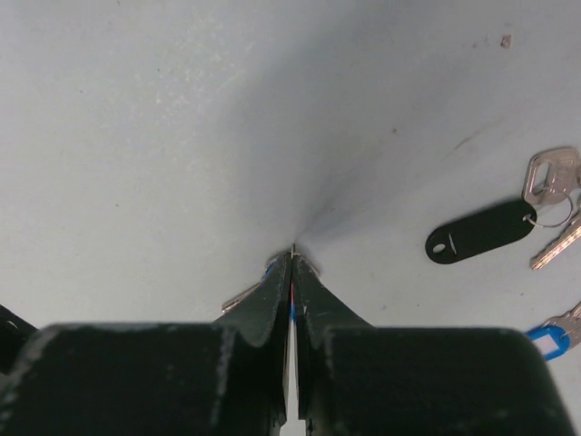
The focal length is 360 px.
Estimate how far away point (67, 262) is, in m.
0.161
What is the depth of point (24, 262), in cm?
16.0
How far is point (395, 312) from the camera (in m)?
0.184
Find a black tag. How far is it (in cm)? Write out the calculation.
Location: (477, 233)
Opposite edges: (426, 251), (535, 213)
Span in the image = √((535 - 426)² + (251 - 213)²) = 115 px
Actual span ≈ 4.8 cm
Distance from the camera = focal length × actual span / span in the image = 360 × 4.8 / 115 = 15.0 cm
